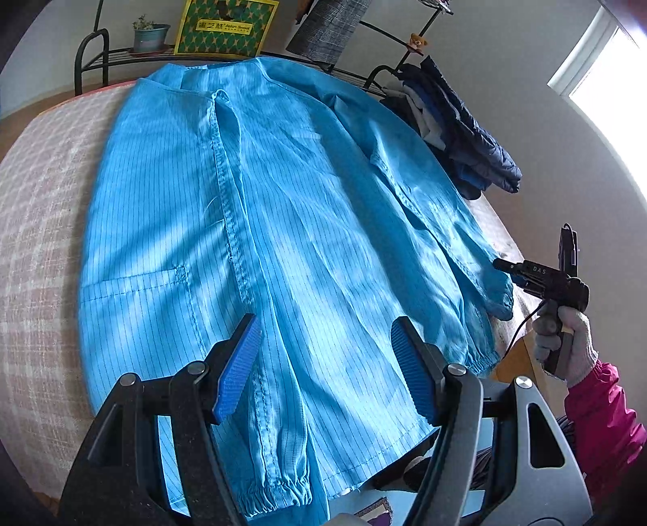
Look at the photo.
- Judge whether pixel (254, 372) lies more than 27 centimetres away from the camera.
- nope
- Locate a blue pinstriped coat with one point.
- (283, 227)
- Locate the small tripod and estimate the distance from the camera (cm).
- I don't see the small tripod anywhere in the frame.
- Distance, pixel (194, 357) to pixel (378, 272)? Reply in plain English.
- The estimated distance from pixel (378, 272) to pixel (194, 357) is 18.8 centimetres.
